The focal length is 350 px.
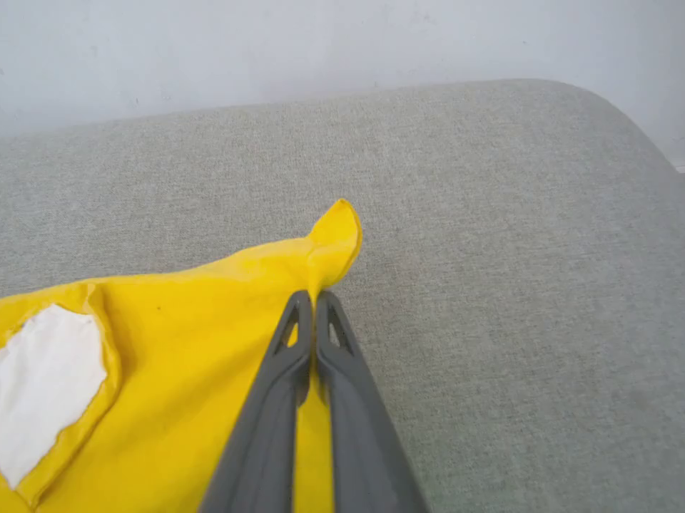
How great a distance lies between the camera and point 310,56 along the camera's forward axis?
1.210 ft

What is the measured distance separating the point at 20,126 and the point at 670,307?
1.987 feet

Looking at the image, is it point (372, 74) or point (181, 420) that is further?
point (372, 74)

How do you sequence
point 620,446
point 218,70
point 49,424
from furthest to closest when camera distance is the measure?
1. point 218,70
2. point 620,446
3. point 49,424

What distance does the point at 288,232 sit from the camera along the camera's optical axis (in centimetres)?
19.8

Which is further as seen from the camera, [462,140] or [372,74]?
[372,74]

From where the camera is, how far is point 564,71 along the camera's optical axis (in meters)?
0.435

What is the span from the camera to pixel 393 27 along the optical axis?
357 mm

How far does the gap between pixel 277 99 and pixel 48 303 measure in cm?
32.9

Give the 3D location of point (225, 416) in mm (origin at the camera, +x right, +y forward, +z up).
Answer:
(-46, 135, -63)

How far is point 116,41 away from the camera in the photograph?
322mm

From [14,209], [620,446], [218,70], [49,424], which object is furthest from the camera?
[218,70]

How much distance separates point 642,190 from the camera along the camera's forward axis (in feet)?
0.782

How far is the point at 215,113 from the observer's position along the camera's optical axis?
26.8cm

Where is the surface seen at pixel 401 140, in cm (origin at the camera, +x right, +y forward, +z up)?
(4.1, 24.9, 8.1)

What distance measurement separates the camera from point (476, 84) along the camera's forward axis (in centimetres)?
30.2

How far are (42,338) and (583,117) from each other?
37.3 centimetres

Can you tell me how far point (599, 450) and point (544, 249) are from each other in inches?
3.93

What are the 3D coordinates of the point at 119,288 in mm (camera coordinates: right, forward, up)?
(-98, 147, -14)

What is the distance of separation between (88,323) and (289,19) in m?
0.327

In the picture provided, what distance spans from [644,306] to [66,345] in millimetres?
278

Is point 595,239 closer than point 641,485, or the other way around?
point 641,485

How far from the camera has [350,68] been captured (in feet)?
1.266
